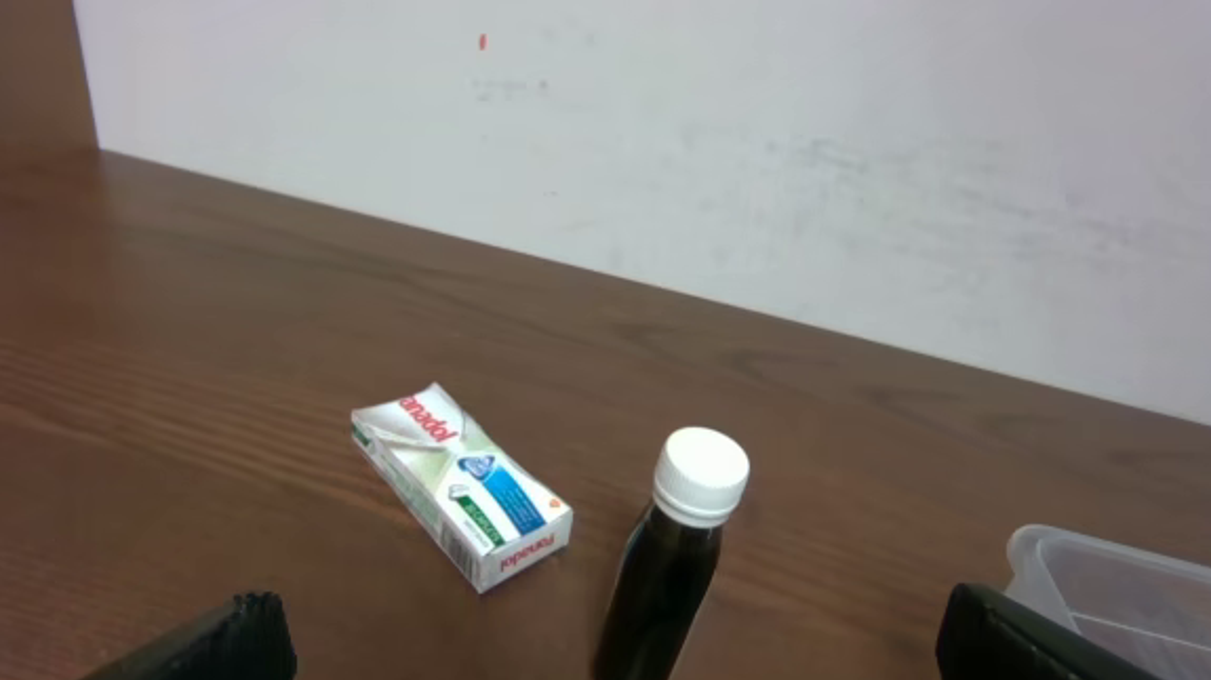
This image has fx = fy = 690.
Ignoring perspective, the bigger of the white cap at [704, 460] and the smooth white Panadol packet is the smooth white Panadol packet.
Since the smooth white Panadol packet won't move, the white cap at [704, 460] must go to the left in the image to meet it.
